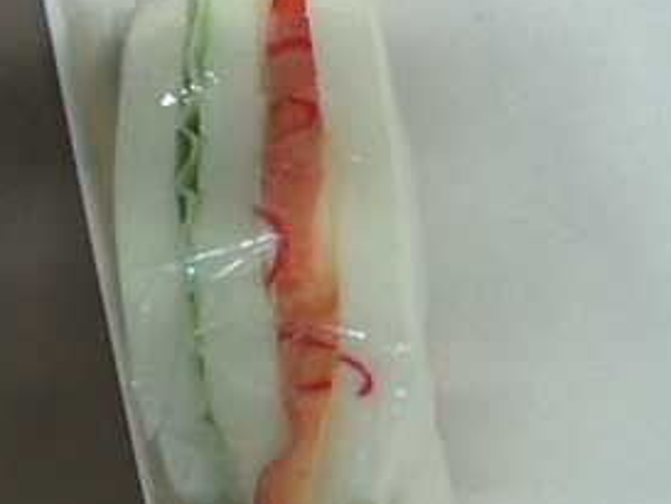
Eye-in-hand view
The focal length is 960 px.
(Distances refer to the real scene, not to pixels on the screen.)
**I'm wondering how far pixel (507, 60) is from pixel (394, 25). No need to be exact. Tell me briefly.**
The distance of pixel (394, 25) from pixel (507, 60) is about 3 cm.

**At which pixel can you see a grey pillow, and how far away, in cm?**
I don't see a grey pillow.

